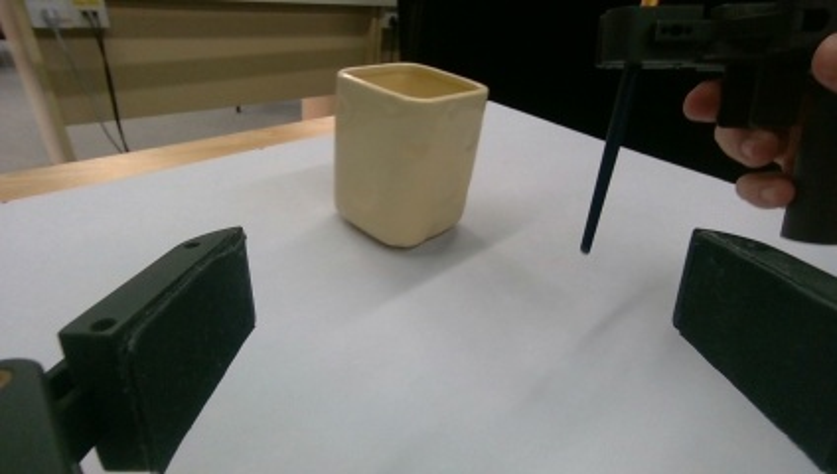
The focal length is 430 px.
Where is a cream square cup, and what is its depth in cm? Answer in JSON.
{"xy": [411, 107], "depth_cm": 25.2}
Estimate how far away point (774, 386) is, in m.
0.07
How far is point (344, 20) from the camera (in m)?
1.75
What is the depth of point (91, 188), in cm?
33.5
